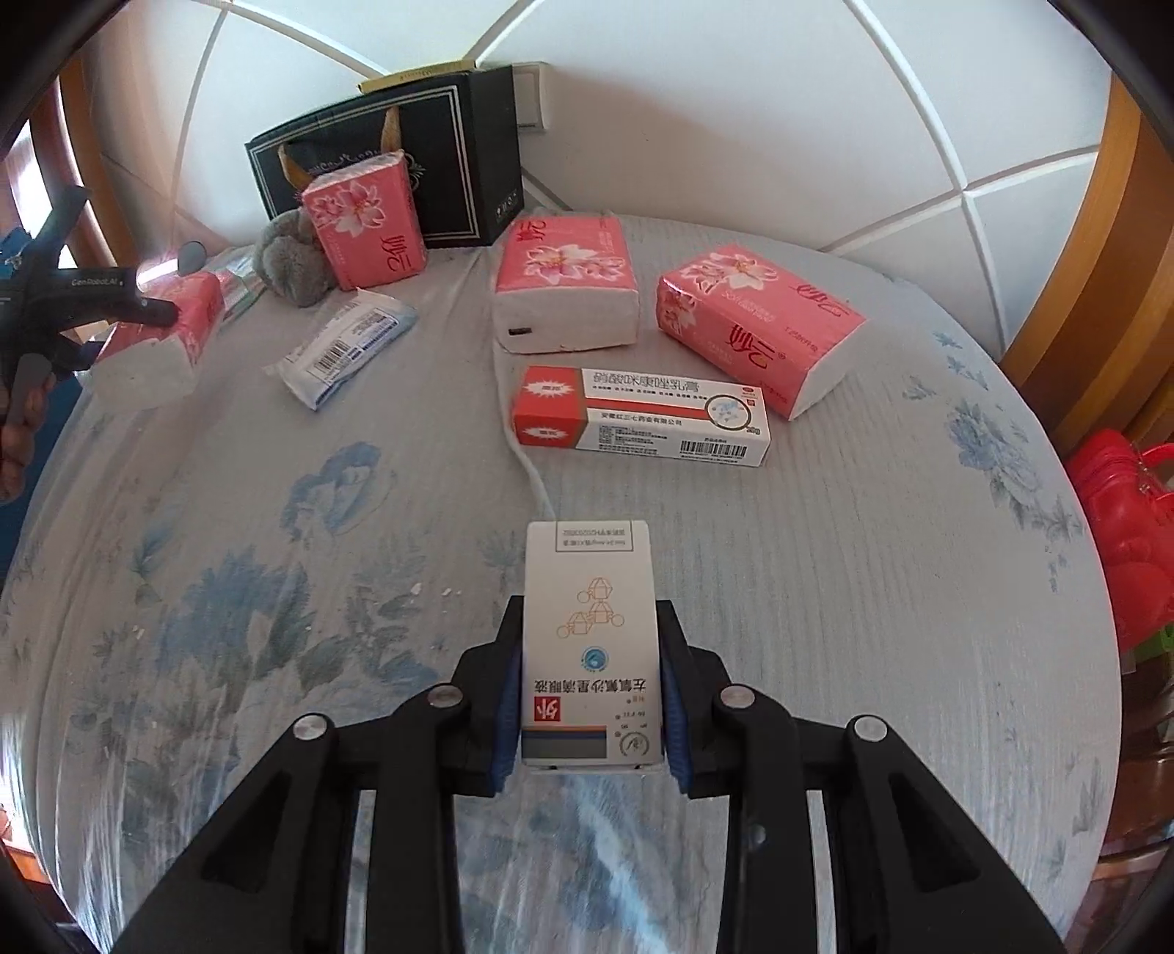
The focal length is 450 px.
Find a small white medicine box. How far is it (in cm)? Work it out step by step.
Pixel: (588, 580)
Endpoints: (522, 647), (658, 644)
Apparent size = sqrt((658 - 522)^2 + (647 - 644)^2) = 136 px
Real size ≈ 3.0 cm
Distance = focal length * real size / apparent size = 450 * 3.0 / 136 = 9.9 cm
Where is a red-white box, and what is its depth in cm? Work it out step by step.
Pixel: (639, 419)
Endpoints: (513, 402), (769, 427)
Apparent size = sqrt((769 - 513)^2 + (427 - 402)^2) = 257 px
Real size ≈ 13.8 cm
Distance = focal length * real size / apparent size = 450 * 13.8 / 257 = 24.2 cm
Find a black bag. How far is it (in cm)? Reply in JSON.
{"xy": [448, 162], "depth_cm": 30.8}
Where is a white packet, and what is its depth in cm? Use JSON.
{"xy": [345, 353], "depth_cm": 28.0}
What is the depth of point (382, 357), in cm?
29.5
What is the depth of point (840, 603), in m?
0.19
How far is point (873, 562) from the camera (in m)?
0.20
